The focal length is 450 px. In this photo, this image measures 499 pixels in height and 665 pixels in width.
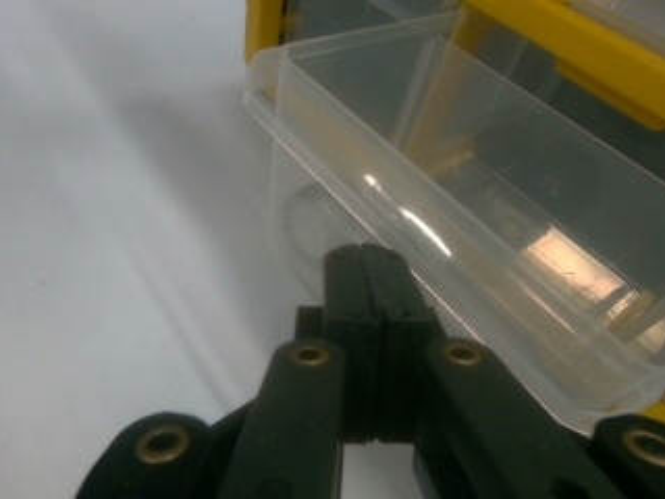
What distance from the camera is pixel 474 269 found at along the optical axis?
0.289 feet

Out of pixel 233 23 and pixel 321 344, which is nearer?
pixel 321 344

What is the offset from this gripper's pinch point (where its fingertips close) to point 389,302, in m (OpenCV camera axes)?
(0.005, 0.001, -0.030)

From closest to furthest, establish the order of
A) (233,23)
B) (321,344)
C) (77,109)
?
1. (321,344)
2. (77,109)
3. (233,23)

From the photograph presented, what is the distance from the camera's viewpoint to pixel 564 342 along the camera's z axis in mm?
80

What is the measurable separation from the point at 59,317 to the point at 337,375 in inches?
5.91

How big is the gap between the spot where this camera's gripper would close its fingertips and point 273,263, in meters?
0.101

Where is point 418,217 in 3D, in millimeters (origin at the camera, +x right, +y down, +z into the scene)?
(18, -7, 93)

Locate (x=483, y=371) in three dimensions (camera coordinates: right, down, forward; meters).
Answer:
(0.022, 0.018, 0.068)

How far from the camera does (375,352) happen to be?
0.260 ft

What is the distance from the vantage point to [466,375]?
2.63 inches

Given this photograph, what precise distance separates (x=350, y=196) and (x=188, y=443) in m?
0.063

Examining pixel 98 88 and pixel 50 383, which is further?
pixel 98 88

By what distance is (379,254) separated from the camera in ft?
0.341

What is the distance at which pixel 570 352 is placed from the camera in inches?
3.12

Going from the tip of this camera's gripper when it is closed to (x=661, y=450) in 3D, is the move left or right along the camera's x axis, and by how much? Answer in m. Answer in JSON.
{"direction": "right", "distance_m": 0.036}

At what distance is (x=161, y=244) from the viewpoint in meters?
0.203

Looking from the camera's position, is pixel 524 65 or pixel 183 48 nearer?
pixel 524 65

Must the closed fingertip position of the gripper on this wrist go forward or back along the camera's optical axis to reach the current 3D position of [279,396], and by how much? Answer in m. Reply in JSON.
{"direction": "back", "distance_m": 0.051}

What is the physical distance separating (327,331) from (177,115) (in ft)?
0.744

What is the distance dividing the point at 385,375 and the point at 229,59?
296 mm

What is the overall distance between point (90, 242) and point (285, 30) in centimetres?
16.6

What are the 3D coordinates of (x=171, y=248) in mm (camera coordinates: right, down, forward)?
(-73, 0, 203)

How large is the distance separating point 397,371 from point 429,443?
0.041 ft

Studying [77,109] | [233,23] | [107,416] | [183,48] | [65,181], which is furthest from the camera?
[233,23]

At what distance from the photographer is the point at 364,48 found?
5.38 inches

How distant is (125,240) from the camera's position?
0.660 ft
